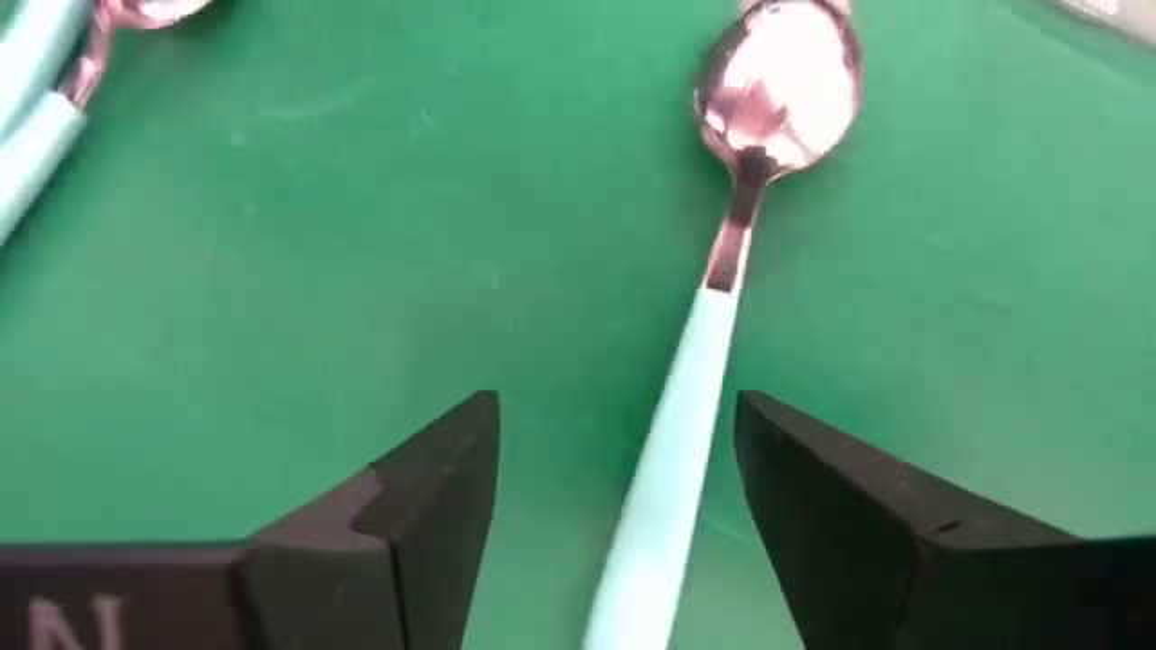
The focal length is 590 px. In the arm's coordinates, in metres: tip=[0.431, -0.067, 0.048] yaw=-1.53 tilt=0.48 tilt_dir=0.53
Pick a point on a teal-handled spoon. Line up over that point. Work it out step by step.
Teal-handled spoon: at (725, 343)
Going straight down, the gripper lands at: (652, 404)
Error right in the image ≈ 0.017 m
Error up in the image ≈ 0.015 m
Image right, in the arm's axes = (cos(yaw), sin(yaw)) = (cos(-1.53), sin(-1.53)) = (0.041, -0.999)
Image up, in the arm's axes = (-sin(yaw), cos(yaw)) = (0.999, 0.041)
Move = error right * image right + error up * image up = 0.017 * (0.041, -0.999) + 0.015 * (0.999, 0.041) = (0.016, -0.016) m
New position = tip + move = (0.431, -0.067) + (0.016, -0.016) = (0.447, -0.083) m
Length of the move = sqrt(0.016^2 + (-0.016)^2) = 0.023 m
Lined up before the move (within 0.02 m)? 0.023 >= 0.02, so no
